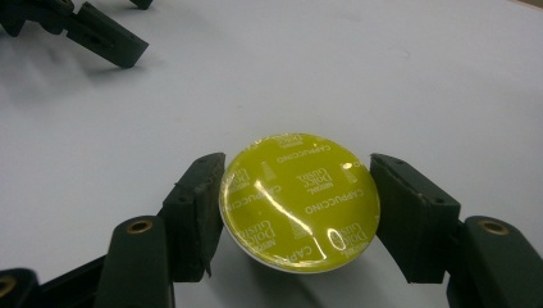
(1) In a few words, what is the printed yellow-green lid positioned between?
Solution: Two black gripper fingers
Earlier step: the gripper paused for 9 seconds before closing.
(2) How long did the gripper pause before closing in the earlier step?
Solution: The gripper paused for 9 seconds before closing.
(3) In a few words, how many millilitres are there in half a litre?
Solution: 500 millilitres
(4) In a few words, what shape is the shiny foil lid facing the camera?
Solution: Round, like a disc
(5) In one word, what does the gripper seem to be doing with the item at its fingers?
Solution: Grasping
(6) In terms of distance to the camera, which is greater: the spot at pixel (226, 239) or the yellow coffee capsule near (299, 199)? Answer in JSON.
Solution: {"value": "spot at pixel (226, 239)"}
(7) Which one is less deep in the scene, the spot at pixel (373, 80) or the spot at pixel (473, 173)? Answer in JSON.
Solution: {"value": "spot at pixel (473, 173)"}
